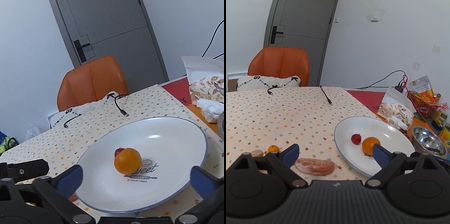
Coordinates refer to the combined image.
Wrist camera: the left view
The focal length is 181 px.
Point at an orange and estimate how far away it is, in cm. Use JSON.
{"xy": [127, 164], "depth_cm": 24.9}
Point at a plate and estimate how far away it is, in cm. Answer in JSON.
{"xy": [174, 133], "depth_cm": 29.7}
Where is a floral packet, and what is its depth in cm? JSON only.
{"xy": [215, 87], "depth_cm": 33.5}
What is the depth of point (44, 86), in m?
1.666
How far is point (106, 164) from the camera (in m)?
0.305
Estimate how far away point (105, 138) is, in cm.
33.6
